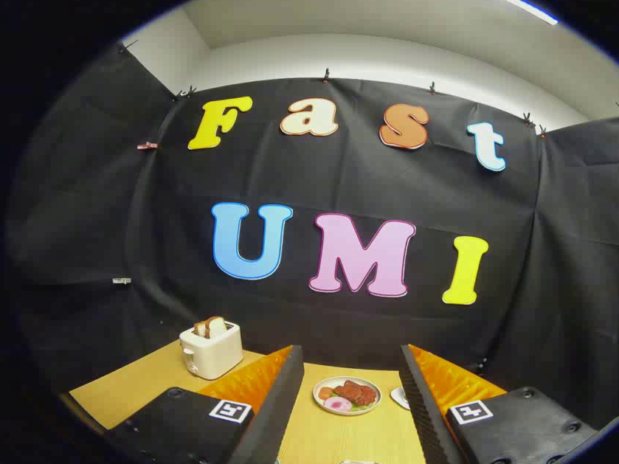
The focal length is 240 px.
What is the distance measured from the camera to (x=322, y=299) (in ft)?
2.89

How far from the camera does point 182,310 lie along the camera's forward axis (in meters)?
1.00

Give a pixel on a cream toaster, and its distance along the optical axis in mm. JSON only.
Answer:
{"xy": [211, 349], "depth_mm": 600}

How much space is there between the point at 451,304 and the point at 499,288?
25.1 cm

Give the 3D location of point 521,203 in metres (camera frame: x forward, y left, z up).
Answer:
(0.783, -0.947, 0.185)

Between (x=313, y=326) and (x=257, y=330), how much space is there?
24.3 cm

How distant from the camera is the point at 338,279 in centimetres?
88.2

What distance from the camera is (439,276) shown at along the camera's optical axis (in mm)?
824

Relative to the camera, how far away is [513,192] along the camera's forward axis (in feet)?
2.62

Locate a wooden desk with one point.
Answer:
(337, 434)

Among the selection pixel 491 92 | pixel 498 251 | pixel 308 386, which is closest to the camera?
pixel 308 386

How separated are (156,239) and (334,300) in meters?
0.93

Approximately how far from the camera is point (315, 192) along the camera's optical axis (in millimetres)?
939

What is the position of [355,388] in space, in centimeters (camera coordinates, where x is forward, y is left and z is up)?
(55.1, -11.0, -51.6)

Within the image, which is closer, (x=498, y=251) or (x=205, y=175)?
(x=498, y=251)

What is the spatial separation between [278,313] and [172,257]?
1.947 ft

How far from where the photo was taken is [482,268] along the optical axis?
79.9cm

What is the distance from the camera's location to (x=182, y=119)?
3.645 ft

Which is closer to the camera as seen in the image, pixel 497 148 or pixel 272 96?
pixel 497 148
